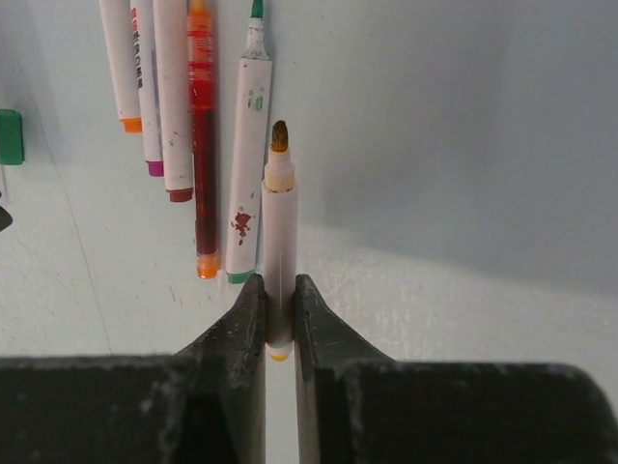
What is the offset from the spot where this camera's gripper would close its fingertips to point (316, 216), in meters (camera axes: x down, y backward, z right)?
(-0.024, -0.015, 0.013)

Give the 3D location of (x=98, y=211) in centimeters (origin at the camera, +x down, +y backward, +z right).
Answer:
(-1.1, -22.1, -11.5)

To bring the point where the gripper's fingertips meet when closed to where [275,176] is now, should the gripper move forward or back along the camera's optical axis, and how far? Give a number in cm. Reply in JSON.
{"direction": "back", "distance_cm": 5.1}

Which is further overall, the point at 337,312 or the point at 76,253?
the point at 76,253

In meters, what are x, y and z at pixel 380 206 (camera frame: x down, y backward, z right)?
(-0.009, -0.152, 0.026)

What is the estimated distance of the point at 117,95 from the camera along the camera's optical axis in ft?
0.569

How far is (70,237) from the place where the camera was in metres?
0.241

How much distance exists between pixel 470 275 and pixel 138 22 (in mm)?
156

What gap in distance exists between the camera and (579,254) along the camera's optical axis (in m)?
0.130

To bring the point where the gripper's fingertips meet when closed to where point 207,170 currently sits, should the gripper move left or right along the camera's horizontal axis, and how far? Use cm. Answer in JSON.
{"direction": "left", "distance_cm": 3.2}

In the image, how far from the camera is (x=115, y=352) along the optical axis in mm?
259

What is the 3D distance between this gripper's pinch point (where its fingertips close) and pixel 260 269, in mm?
37

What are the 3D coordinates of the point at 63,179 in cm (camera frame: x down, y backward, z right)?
(-3.0, -22.5, -13.9)

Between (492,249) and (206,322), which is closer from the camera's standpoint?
(492,249)

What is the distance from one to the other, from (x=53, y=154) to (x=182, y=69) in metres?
0.113

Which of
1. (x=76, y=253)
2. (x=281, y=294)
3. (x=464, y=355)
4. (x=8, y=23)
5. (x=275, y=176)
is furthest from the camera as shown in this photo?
(x=76, y=253)

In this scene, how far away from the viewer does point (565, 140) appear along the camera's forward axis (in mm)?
122

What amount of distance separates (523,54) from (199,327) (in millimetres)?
182

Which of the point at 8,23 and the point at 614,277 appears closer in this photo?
the point at 614,277

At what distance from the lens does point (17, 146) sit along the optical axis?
0.749 ft

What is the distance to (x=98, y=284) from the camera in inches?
9.57

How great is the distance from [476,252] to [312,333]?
0.077 m

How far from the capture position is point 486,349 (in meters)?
0.153

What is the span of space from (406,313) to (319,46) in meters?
0.102

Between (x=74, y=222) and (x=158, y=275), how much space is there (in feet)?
0.215

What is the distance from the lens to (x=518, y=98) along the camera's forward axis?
0.406 feet

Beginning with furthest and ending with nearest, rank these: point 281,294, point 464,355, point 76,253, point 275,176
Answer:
point 76,253 → point 464,355 → point 281,294 → point 275,176
